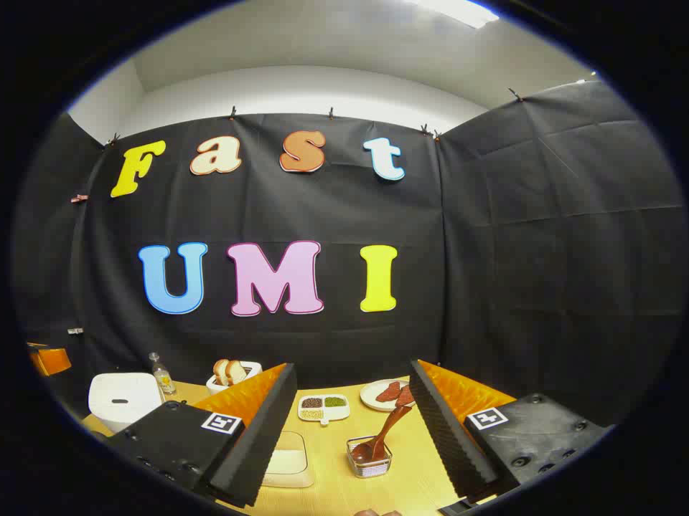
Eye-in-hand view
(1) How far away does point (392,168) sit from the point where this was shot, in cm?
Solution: I'd say 102.7 centimetres.
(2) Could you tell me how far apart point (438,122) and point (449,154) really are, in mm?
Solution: Close to 475 millimetres.
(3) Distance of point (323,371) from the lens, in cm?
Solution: Somewhere near 82.0 centimetres.
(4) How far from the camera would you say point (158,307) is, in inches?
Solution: About 26.2 inches.
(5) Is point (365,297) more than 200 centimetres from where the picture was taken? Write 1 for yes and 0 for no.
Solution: 0
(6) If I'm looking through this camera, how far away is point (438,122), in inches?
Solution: The depth is 49.1 inches.
